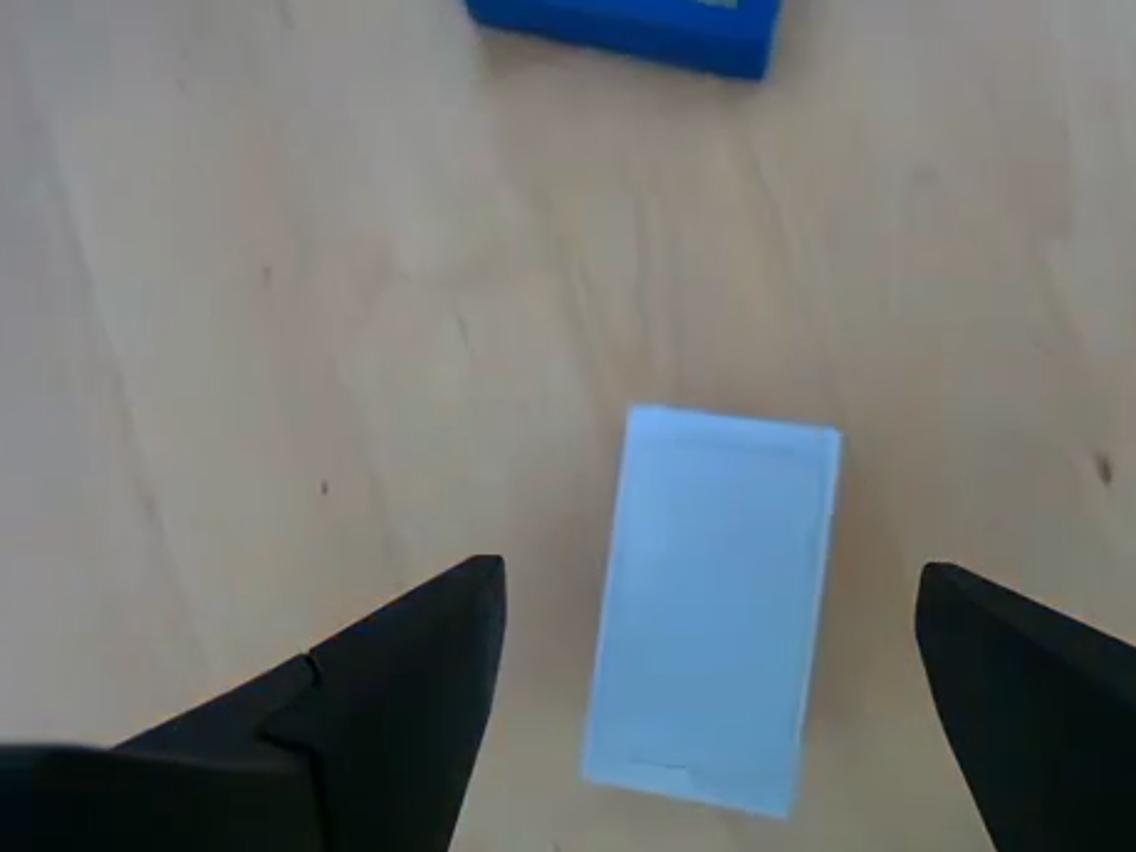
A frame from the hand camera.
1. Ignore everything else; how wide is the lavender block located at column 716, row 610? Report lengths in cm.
Best guess: 3.4 cm.
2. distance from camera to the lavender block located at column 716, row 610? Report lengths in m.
Roughly 0.130 m from the viewpoint.
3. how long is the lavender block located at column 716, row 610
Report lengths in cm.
Best guess, 6.2 cm.
